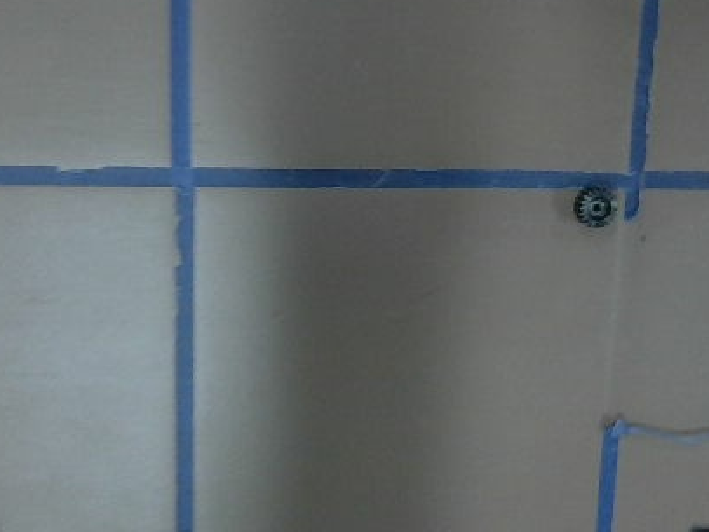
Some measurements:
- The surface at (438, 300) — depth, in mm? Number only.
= 392
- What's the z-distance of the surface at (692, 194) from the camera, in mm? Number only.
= 389
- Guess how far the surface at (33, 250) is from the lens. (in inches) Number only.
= 14.9
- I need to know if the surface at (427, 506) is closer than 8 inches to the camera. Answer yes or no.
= no
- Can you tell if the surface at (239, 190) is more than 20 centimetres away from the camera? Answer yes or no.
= yes
